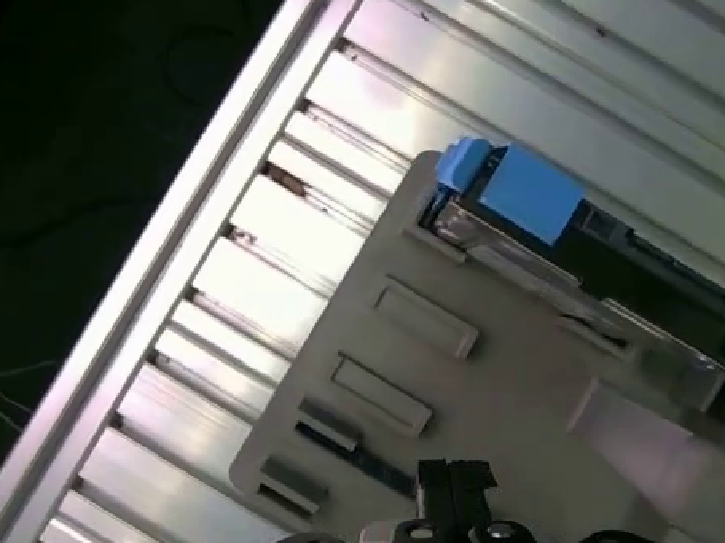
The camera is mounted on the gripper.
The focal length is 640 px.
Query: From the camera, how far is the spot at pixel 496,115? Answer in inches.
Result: 13.5 inches.
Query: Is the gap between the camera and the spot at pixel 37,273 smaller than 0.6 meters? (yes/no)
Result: No.
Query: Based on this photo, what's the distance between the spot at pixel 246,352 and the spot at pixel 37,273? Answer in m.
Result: 1.007 meters.
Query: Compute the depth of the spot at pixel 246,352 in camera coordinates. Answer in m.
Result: 0.352 meters.
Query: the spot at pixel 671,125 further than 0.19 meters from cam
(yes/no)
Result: Yes.
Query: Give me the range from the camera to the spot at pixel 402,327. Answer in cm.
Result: 33.6 centimeters.
